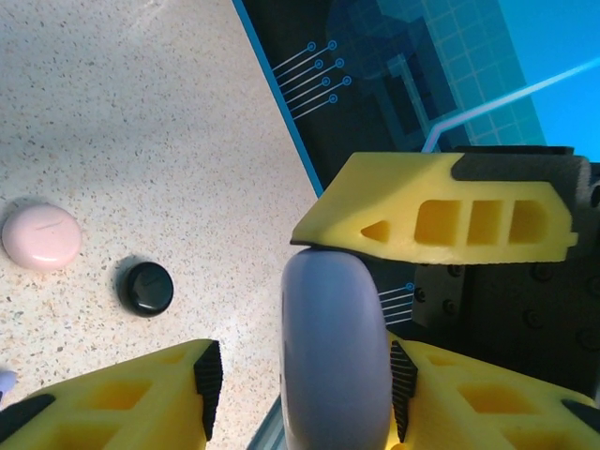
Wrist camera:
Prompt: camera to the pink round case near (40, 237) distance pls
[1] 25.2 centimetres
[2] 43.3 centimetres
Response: 1

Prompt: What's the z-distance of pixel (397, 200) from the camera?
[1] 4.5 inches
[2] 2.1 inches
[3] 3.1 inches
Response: 3

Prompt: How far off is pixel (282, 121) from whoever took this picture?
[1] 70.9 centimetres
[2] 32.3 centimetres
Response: 1

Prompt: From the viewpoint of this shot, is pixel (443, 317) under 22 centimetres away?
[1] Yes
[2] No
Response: 1

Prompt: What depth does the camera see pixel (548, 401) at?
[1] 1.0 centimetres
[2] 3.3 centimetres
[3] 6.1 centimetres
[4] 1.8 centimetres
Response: 3

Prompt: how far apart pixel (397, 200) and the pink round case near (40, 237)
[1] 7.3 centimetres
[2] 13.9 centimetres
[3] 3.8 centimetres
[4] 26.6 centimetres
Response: 4

